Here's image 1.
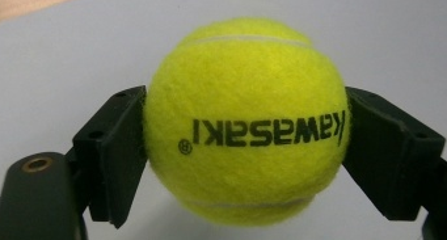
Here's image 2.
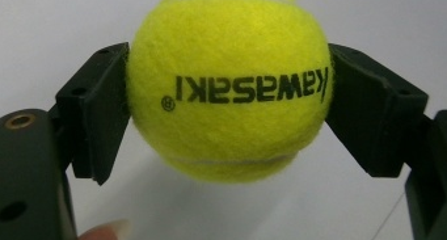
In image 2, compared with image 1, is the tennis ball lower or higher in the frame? higher
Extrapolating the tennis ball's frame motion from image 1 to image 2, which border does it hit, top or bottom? top
